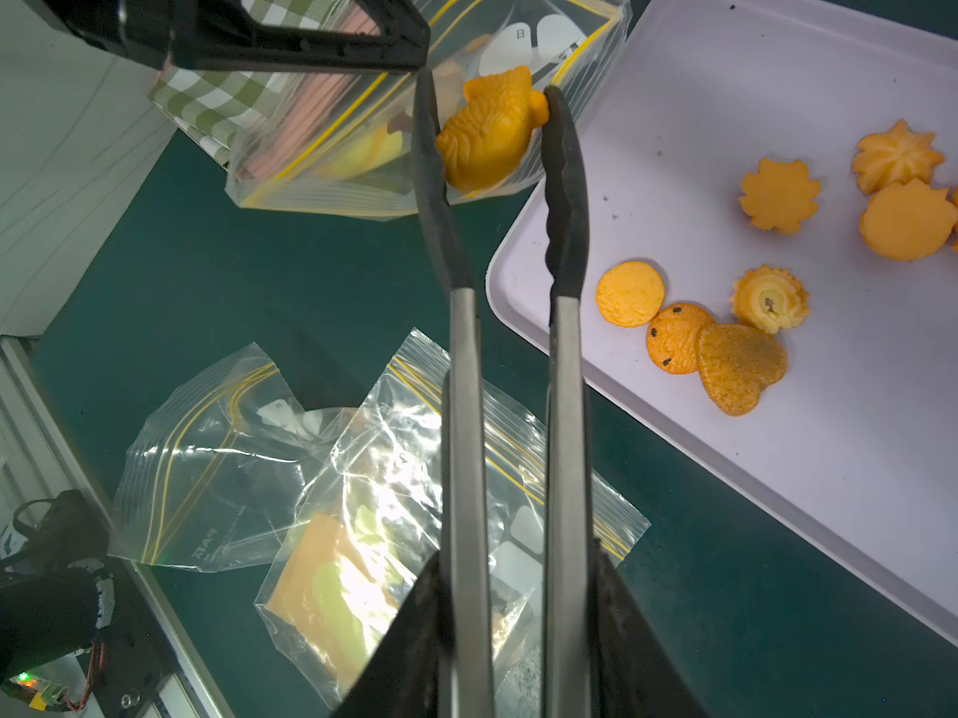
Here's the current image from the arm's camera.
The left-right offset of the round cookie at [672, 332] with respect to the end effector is 9.9 centimeters right.
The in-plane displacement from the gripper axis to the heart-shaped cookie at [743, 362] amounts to 13.4 centimeters right and 2.5 centimeters down.
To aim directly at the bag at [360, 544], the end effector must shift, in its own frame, down.
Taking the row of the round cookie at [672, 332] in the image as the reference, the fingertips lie below it.
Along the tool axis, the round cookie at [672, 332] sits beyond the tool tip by 17.3 centimeters.
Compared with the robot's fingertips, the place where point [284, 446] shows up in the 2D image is higher.
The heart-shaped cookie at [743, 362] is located 20.2 centimeters from the end effector's fingertips.
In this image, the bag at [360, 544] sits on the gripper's left.
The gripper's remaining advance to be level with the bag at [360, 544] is 12.0 centimeters.
